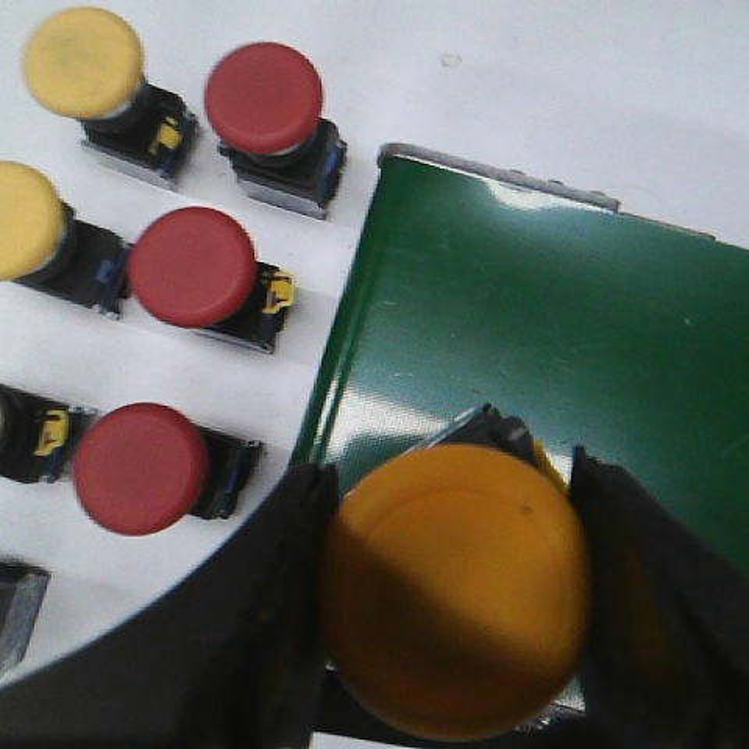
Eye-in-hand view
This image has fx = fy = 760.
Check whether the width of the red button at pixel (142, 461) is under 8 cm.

yes

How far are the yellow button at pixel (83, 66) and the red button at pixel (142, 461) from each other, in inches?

5.0 in

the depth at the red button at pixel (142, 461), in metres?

0.224 m

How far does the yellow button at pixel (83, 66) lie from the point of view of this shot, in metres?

0.245 m

